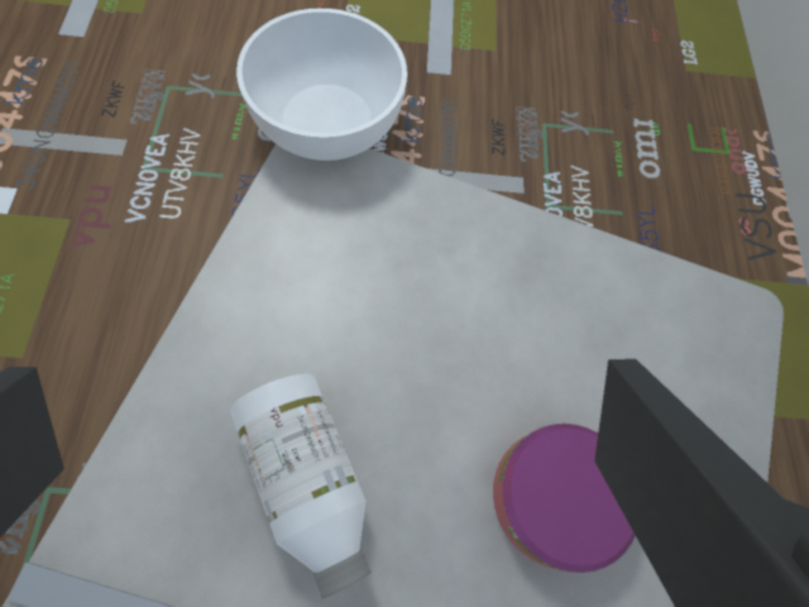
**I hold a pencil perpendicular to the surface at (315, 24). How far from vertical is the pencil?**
~86°

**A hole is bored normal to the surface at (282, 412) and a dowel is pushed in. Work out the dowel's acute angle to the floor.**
~84°

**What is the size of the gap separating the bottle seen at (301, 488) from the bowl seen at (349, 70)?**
~16.4 centimetres

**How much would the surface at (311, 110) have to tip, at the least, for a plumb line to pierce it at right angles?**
~0°

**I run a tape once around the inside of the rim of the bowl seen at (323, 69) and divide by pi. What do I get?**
~11.7 centimetres

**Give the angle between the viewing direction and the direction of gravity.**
~23°

